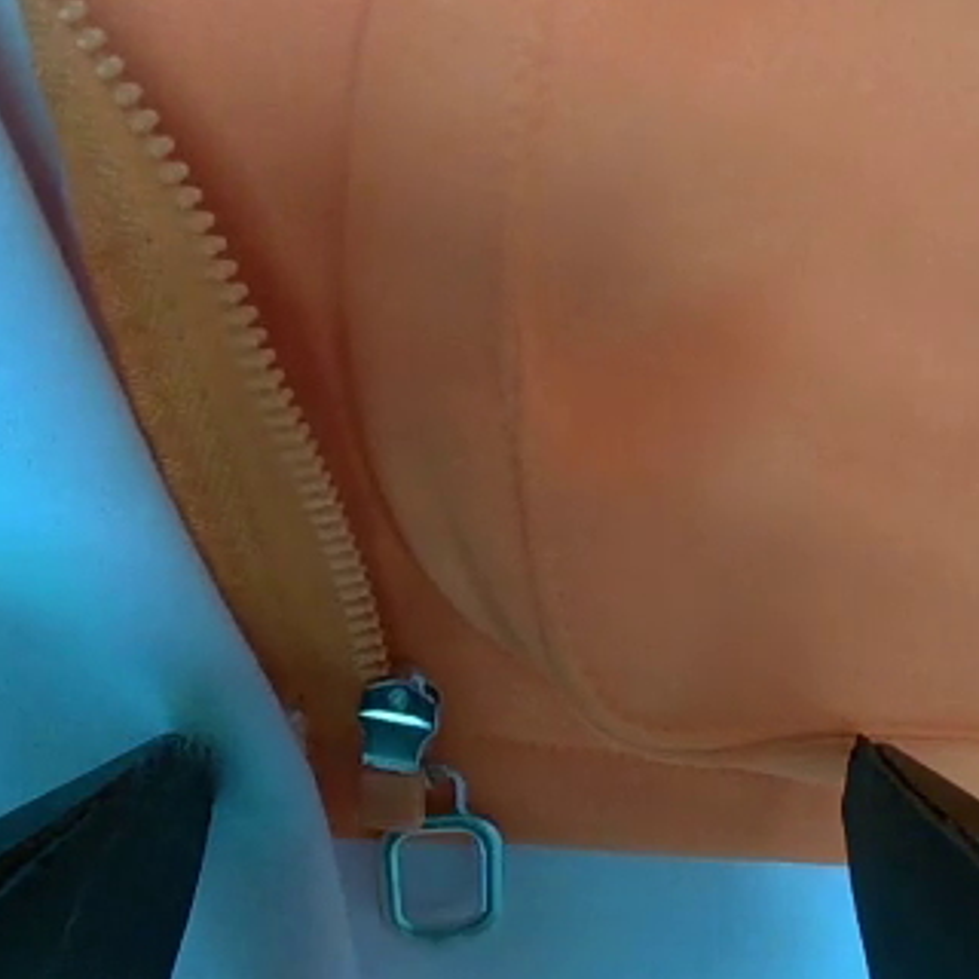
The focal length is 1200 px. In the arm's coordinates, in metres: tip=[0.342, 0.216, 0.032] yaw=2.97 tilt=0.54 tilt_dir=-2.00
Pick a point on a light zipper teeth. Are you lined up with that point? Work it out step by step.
Light zipper teeth: pixel (261, 374)
Going straight down, the gripper lands at: (510, 720)
Gap right in the picture ≈ -0.029 m
Gap up in the picture ≈ 0.048 m
Picture right, in the arm's axes = (cos(yaw), sin(yaw)) = (cos(2.97), sin(2.97)) = (-0.985, 0.171)
Picture up, in the arm's axes = (-sin(yaw), cos(yaw)) = (-0.171, -0.985)
Move = gap right · picture right + gap up · picture up = -0.029 · (-0.985, 0.171) + 0.048 · (-0.171, -0.985) = (0.020, -0.052) m
Target = tip + move = (0.342, 0.216) + (0.020, -0.052) = (0.362, 0.164) m
Length of the move = √(0.020² + (-0.052)²) = 0.056 m
Lined up (within 0.02 m)? 0.056 ≥ 0.02, so no
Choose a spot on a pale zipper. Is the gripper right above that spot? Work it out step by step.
Pale zipper: pixel (399, 717)
Going straight down, the gripper lands at: (510, 720)
Gap right in the picture ≈ -0.015 m
Gap up in the picture ≈ 0.003 m
Picture right, in the arm's axes = (cos(yaw), sin(yaw)) = (cos(2.97), sin(2.97)) = (-0.985, 0.171)
Picture up, in the arm's axes = (-sin(yaw), cos(yaw)) = (-0.171, -0.985)
Move = gap right · picture right + gap up · picture up = -0.015 · (-0.985, 0.171) + 0.003 · (-0.171, -0.985) = (0.014, -0.006) m
Target = tip + move = (0.342, 0.216) + (0.014, -0.006) = (0.356, 0.210) m
Length of the move = √(0.014² + (-0.006)²) = 0.015 m
Lined up (within 0.02 m)? 0.015 < 0.02, so yes
